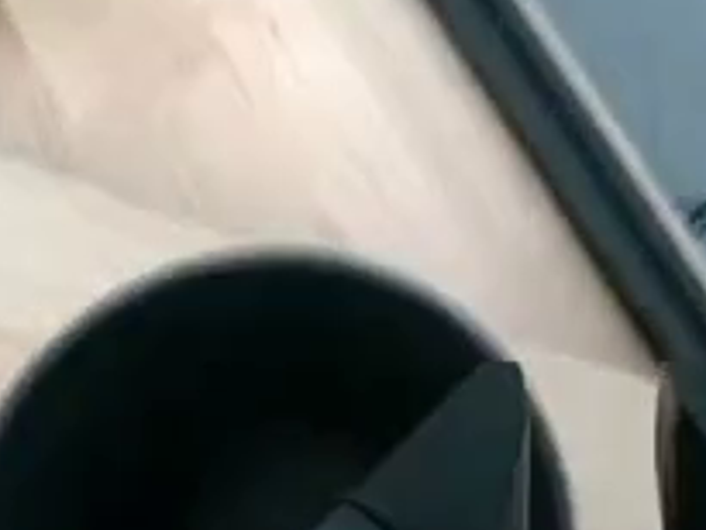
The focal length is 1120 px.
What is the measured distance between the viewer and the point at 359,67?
0.35m

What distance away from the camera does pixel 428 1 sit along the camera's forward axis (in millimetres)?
353

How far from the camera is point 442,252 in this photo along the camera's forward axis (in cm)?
33.8

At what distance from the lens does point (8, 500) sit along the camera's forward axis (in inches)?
5.50

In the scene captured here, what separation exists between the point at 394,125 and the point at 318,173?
0.03 meters

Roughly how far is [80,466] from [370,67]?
22.0 cm

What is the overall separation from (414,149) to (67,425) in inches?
8.29

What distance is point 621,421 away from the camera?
0.911ft

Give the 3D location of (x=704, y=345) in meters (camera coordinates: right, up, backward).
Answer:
(0.103, -0.024, -0.317)

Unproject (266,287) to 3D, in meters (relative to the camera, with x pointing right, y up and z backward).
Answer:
(-0.011, -0.003, -0.156)

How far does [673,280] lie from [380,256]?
3.43 inches

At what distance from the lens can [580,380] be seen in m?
0.28

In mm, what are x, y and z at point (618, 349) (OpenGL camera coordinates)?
(81, -25, -332)

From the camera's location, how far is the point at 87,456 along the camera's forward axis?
152mm

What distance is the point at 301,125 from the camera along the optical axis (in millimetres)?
346

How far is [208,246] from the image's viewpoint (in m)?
0.29

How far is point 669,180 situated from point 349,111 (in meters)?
0.94

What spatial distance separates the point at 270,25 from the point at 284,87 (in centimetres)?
2.1
